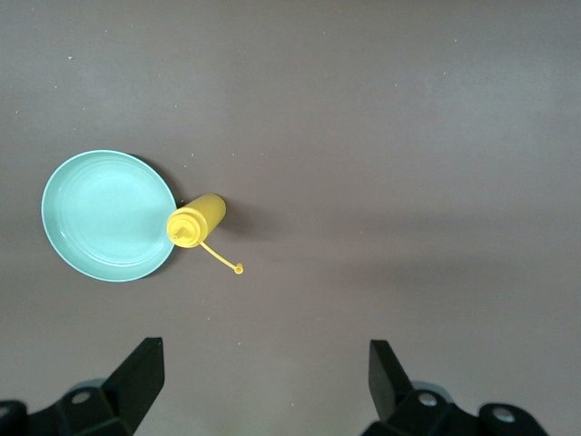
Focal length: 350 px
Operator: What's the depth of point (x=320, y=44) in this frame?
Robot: ~0.492 m
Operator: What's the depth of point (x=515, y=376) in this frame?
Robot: ~0.614 m
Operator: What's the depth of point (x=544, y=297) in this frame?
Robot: ~0.582 m
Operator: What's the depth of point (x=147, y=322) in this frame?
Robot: ~0.579 m
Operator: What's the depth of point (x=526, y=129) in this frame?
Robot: ~0.523 m
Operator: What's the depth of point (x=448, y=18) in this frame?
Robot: ~0.489 m
